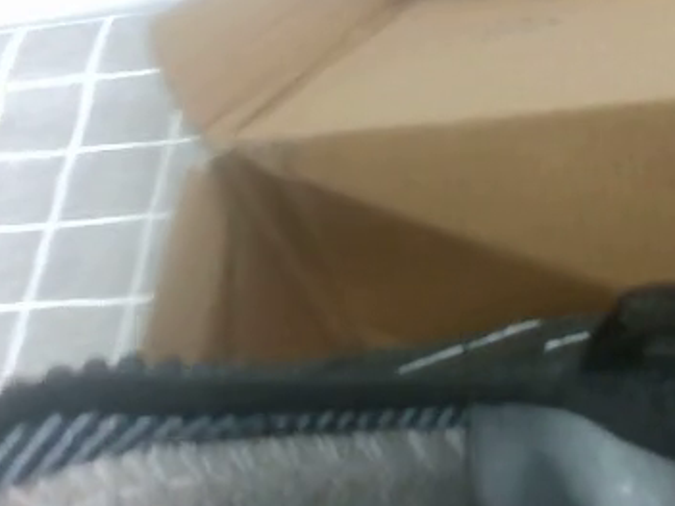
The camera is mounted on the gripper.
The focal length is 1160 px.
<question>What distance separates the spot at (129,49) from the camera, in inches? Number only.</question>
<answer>23.1</answer>
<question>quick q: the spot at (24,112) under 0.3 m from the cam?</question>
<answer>Nope.</answer>
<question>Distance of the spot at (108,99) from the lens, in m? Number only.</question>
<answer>0.576</answer>
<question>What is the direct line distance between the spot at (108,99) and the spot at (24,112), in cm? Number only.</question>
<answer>4.7</answer>
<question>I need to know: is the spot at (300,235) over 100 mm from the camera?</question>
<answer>Yep.</answer>
